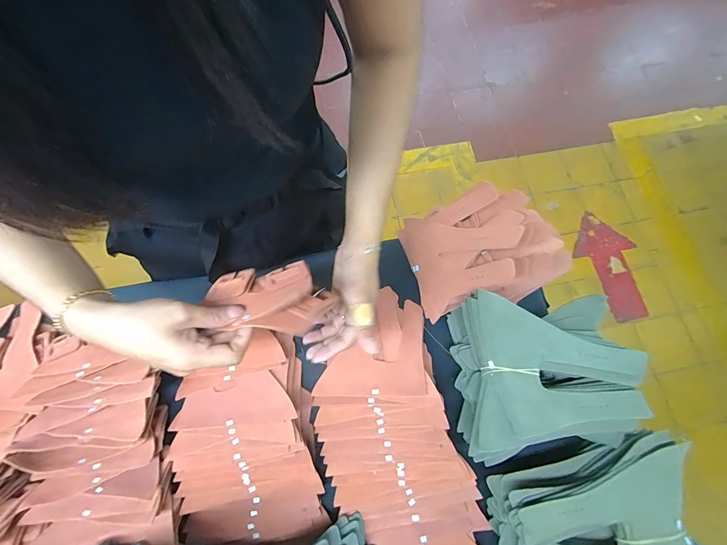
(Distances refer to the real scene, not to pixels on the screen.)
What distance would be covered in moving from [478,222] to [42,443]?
2.033ft

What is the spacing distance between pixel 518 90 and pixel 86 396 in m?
1.940

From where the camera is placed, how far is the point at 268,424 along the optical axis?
1.396 feet

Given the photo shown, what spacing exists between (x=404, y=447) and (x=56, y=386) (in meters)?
0.444

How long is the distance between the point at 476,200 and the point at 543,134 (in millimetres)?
1372

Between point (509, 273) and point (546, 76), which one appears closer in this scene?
point (509, 273)

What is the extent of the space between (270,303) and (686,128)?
2102mm

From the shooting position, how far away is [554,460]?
1.427 ft

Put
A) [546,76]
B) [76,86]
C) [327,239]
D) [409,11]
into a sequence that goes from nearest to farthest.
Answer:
[76,86] → [409,11] → [327,239] → [546,76]

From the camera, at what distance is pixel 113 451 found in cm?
39.1

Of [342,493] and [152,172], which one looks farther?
[342,493]

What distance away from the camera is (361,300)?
347 mm

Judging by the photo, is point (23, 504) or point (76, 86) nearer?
point (76, 86)

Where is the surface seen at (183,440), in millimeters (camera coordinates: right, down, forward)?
(-227, 213, 422)

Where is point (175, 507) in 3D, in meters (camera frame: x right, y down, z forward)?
(-0.233, 0.291, 0.412)

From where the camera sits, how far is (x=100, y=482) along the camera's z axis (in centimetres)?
39.2

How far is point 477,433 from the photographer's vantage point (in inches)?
14.82

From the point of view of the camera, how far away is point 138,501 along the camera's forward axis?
15.21 inches

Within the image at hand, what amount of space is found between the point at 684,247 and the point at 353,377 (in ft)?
5.262

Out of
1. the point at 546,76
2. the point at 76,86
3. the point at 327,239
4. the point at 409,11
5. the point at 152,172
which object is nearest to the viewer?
the point at 76,86

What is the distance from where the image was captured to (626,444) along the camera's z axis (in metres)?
0.421

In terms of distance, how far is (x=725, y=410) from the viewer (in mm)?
1252

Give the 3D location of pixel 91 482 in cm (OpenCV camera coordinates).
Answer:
(-32.2, 24.9, 39.1)
